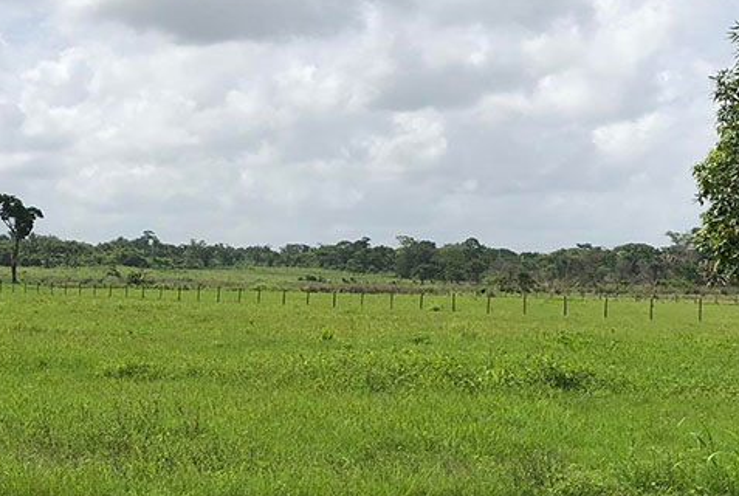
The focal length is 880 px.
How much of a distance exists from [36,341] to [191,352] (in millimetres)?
4985

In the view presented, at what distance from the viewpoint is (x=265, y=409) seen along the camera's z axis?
1275 cm

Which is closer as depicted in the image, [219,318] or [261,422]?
[261,422]

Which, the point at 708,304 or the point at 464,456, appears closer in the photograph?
the point at 464,456

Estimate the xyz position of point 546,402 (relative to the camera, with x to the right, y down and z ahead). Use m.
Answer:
(2.65, 2.43, 14.06)

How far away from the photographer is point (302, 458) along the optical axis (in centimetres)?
1004

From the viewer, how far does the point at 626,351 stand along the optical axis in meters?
22.8

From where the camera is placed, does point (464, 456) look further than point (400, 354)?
No

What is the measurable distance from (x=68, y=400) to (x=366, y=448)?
530 centimetres

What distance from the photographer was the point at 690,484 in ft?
30.9

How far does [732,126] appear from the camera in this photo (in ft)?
76.2

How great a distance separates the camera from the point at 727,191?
22241 mm

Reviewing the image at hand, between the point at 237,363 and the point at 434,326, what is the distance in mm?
16832

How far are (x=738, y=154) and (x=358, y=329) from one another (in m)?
13.1

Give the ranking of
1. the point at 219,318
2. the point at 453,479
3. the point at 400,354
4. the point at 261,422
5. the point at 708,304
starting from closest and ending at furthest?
the point at 453,479
the point at 261,422
the point at 400,354
the point at 219,318
the point at 708,304

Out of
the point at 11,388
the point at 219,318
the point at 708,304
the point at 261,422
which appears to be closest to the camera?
the point at 261,422

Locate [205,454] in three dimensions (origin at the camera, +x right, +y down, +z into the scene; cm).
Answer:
(-193, 242, 993)

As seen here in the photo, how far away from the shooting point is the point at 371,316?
3995 cm

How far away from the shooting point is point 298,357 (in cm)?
1914

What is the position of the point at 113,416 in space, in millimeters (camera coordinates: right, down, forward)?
(-3606, 2370, 11843)

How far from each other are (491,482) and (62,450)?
505cm

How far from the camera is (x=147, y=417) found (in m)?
11.8

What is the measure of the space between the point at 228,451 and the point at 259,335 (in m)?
16.2
